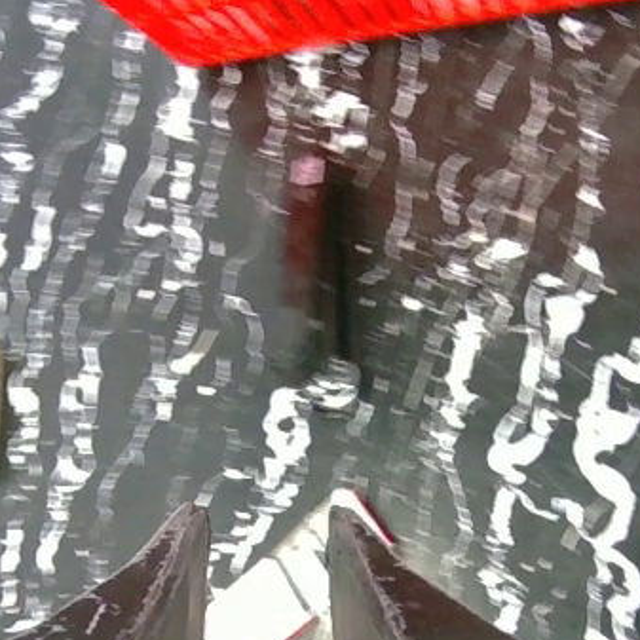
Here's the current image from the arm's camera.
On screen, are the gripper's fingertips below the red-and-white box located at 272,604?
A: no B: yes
A: no
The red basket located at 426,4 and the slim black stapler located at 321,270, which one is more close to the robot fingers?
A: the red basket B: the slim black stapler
B: the slim black stapler
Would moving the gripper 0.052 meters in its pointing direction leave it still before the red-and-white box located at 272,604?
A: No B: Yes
B: Yes
